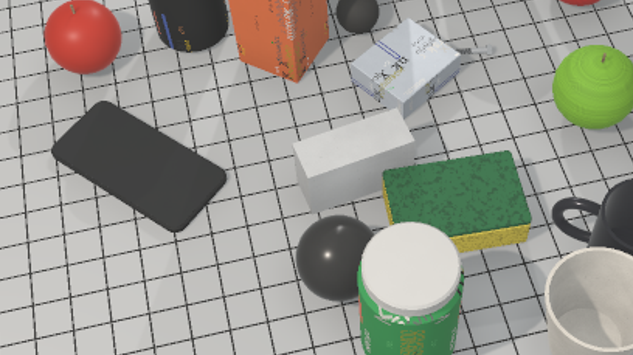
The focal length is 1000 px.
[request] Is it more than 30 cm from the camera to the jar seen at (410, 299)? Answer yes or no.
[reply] yes
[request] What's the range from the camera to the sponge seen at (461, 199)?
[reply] 84.3 cm, roughly.
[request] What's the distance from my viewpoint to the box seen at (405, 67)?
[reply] Maybe 93.7 cm.
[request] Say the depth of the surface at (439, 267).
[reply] 70.6 cm.
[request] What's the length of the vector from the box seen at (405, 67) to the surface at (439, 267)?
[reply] Best guess: 28.6 cm.
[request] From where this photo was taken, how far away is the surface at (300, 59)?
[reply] Maybe 95.2 cm.
